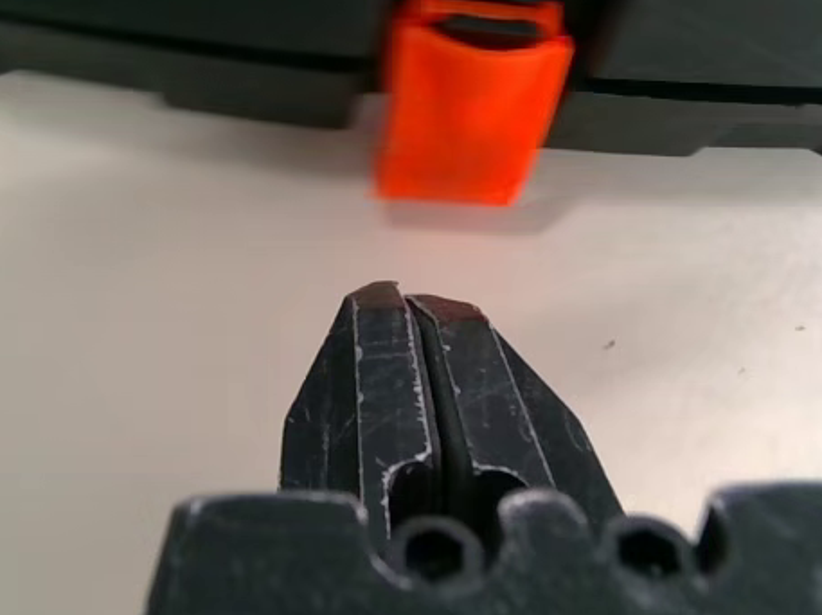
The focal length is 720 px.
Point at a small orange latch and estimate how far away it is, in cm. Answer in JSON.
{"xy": [477, 67], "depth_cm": 11.4}
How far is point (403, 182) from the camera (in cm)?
14.0
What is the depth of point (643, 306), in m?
0.149
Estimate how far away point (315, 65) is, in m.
0.135
